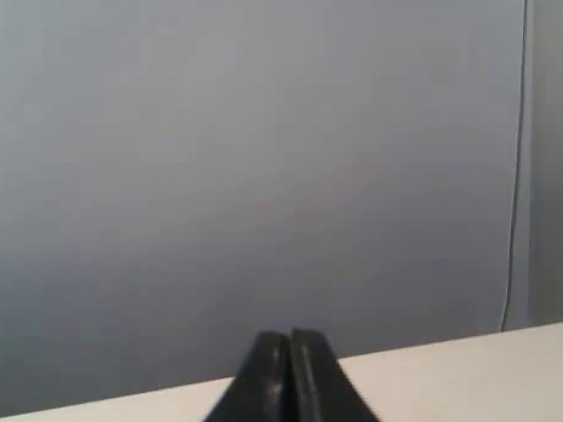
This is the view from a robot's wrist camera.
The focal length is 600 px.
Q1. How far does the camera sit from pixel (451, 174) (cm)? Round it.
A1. approx. 94 centimetres

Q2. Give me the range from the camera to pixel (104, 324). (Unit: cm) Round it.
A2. approx. 97 centimetres

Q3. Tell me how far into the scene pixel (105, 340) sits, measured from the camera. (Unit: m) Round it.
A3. approx. 0.98 metres

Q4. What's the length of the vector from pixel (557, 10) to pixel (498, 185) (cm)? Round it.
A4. approx. 27 centimetres

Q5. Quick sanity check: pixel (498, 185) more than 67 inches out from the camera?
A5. no

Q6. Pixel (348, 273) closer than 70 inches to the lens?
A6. yes

